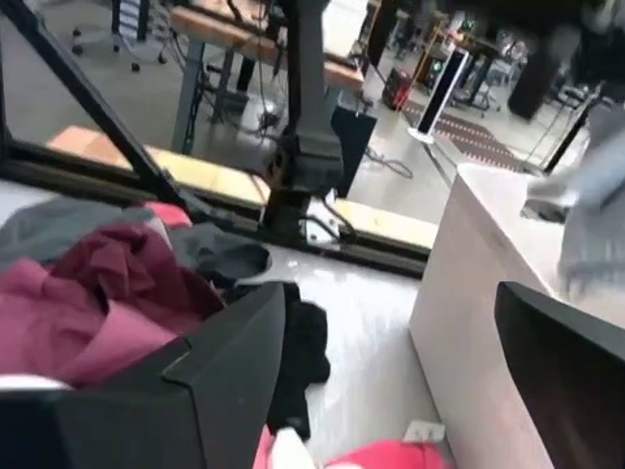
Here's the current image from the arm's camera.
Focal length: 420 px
Between the spot at [202, 235] and the spot at [107, 81], which is at greater depth?
[A] the spot at [107, 81] [B] the spot at [202, 235]
A
Depth to the spot at [533, 153], please.
[A] 169cm [B] 387cm [C] 256cm [D] 584cm
B
Let me know the depth of the spot at [486, 326].
[A] 70cm [B] 36cm
B
I'm wondering how far the spot at [107, 81] is from the spot at [202, 235].
[A] 124cm [B] 267cm [C] 1236cm [D] 575cm
B
